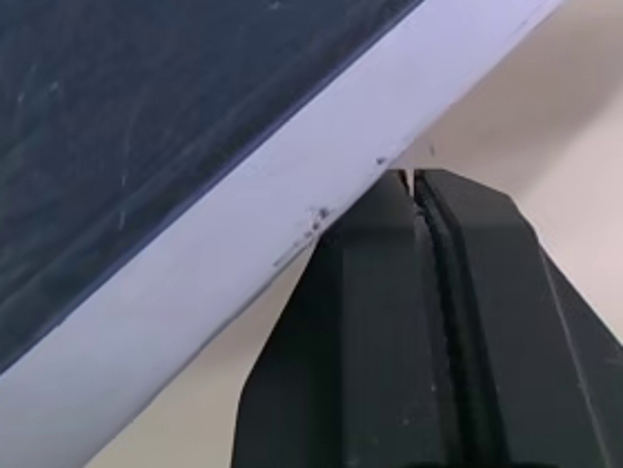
Operator: From this vantage point, how far off is the point at (421, 179)? I need it in centimetres. Roughly is fine.
Robot: 8 cm
Operator: Work out how far the point at (314, 117) is from the camera's viewpoint. I need it in centimetres. Roughly is fine.
Robot: 8 cm
Operator: What is the distance between the point at (90, 226) and the point at (92, 27), measured point to point? I need it in centimetres. Roughly is fine.
Robot: 2 cm
Operator: How far off is the point at (399, 281) from whoever took this picture? I need it in centimetres. Roughly is fine.
Robot: 7 cm
Operator: Say the depth of the point at (92, 27). I need it in centimetres. Roughly is fine.
Robot: 9 cm
Operator: Give the depth of the point at (41, 190) relative to the camera. I need it in centimetres. Roughly is fine.
Robot: 8 cm
Operator: Under 10 cm from the camera, the point at (90, 244)?
Robot: yes
